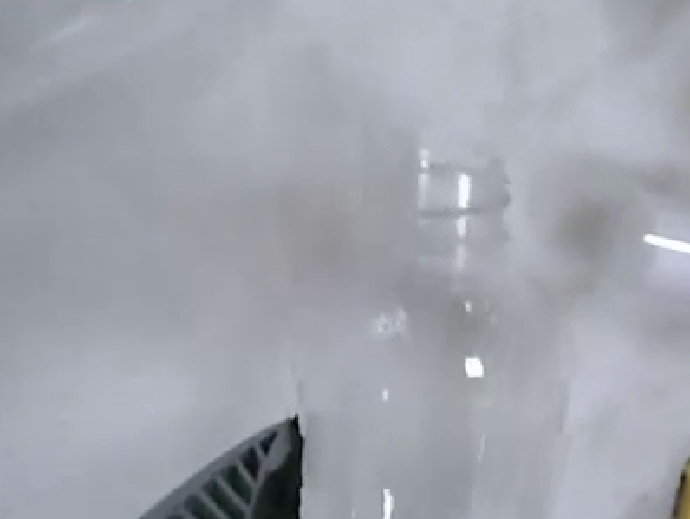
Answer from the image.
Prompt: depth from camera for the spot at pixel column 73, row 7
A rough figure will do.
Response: About 5 inches.

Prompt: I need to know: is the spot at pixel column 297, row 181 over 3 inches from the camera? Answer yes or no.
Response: Yes.

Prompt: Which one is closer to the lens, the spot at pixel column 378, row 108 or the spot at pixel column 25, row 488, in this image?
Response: The spot at pixel column 378, row 108.

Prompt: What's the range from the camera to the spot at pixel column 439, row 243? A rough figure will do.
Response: About 6 inches.

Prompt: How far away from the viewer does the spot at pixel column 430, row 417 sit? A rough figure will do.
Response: About 6 inches.

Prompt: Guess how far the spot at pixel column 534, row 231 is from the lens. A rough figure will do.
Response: About 6 inches.

